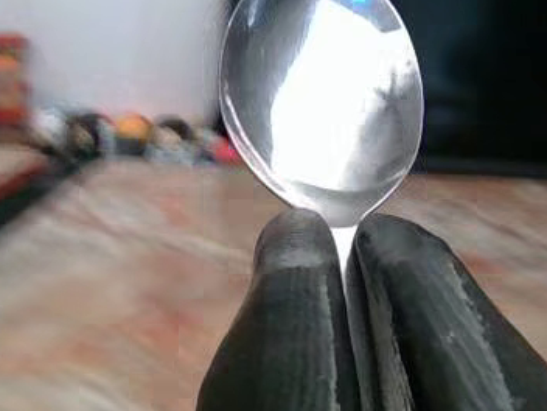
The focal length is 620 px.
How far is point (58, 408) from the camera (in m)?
0.35
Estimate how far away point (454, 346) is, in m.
0.06
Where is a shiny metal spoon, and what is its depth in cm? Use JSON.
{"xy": [320, 89], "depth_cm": 12.2}
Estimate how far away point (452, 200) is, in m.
0.85
